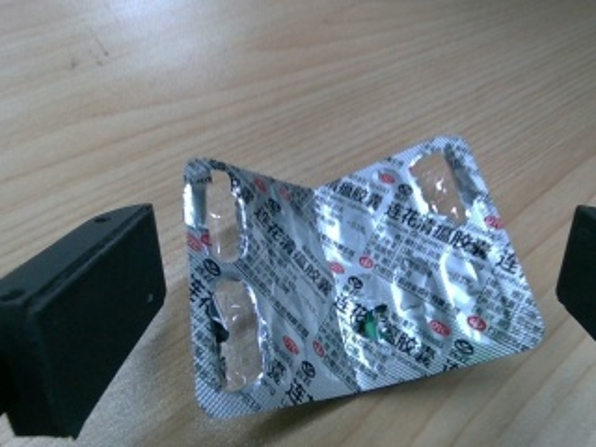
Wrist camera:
will need to grip the bent silver foil blister pack, how wide is it
[A] 14.4 cm
[B] 7.1 cm
[B] 7.1 cm
In this picture, how far from the camera is the bent silver foil blister pack?
[A] 15.8 cm
[B] 10.6 cm
[C] 23.5 cm
[B] 10.6 cm
